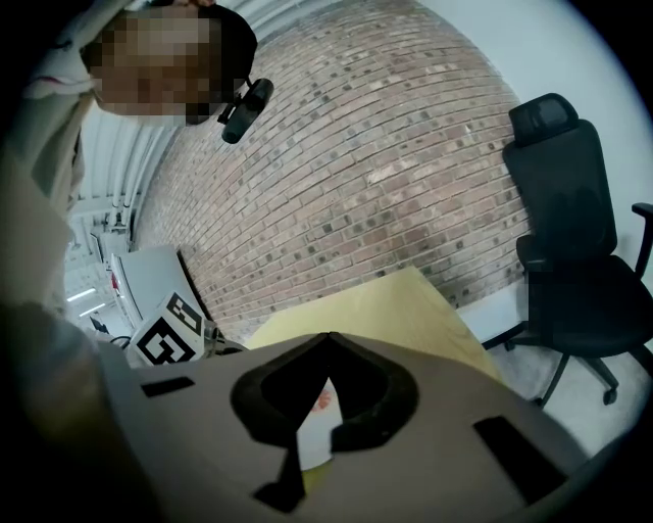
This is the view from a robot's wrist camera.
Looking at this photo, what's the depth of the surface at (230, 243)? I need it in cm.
88.8 cm
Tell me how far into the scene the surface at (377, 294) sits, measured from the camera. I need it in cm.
40.4 cm
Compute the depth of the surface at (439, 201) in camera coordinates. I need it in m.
0.545 m
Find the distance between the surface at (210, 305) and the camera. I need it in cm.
112.3 cm
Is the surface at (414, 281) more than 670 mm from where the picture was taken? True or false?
False
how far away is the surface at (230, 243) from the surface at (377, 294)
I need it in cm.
92.8 cm
